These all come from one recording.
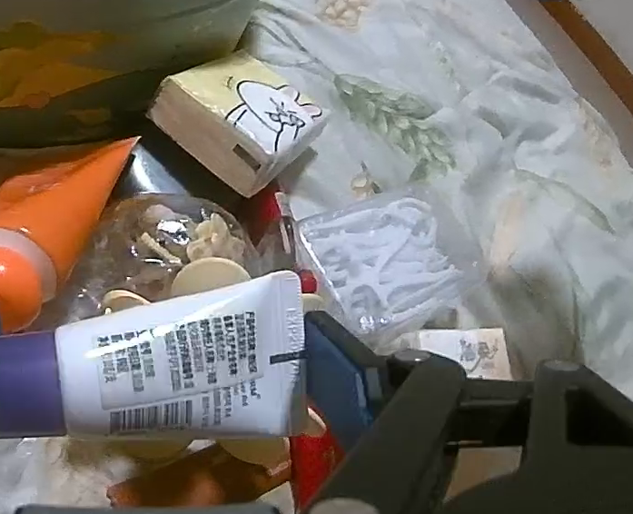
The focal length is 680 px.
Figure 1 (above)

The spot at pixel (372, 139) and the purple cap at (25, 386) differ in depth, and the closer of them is the purple cap at (25, 386).
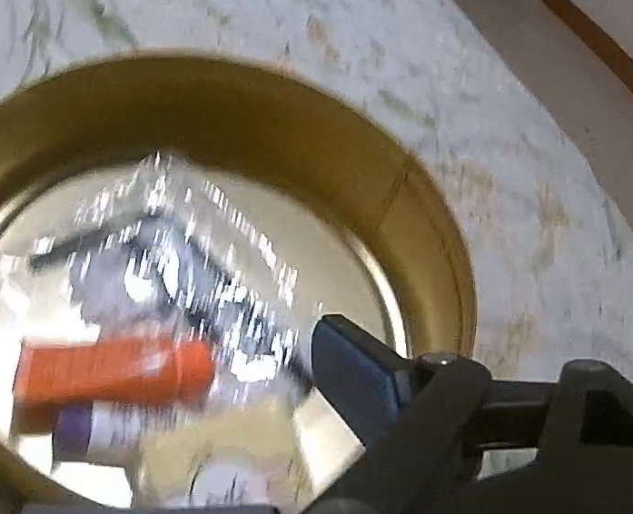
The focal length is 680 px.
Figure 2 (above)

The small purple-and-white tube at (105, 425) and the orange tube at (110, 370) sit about 2.6 cm from each other.
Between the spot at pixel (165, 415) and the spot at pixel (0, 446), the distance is 9.1 cm.
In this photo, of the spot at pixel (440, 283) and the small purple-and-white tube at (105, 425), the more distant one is the spot at pixel (440, 283).
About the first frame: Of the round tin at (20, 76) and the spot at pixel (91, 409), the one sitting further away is the round tin at (20, 76).
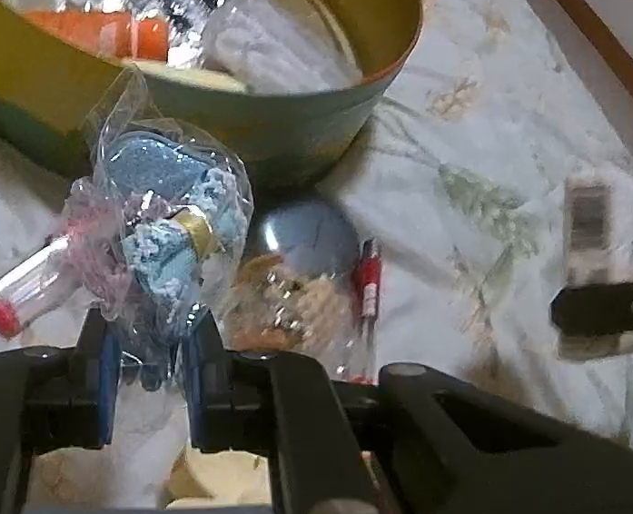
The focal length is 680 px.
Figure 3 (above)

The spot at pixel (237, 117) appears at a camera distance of 26.6 cm.
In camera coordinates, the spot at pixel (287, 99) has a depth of 26.6 cm.
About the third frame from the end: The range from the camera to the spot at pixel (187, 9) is 21.6 cm.
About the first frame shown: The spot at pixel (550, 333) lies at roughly 32.6 cm from the camera.
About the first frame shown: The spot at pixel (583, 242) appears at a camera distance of 37.5 cm.
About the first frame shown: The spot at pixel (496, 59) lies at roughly 42.5 cm from the camera.
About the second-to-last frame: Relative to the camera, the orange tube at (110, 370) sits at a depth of 29.9 cm.
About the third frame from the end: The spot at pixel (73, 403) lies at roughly 12.3 cm from the camera.
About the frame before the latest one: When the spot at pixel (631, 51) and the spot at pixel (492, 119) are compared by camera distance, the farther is the spot at pixel (631, 51).
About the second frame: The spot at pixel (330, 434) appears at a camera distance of 31.7 cm.
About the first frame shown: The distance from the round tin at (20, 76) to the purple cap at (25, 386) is 12.9 cm.
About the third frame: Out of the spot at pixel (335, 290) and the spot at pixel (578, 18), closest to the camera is the spot at pixel (335, 290).
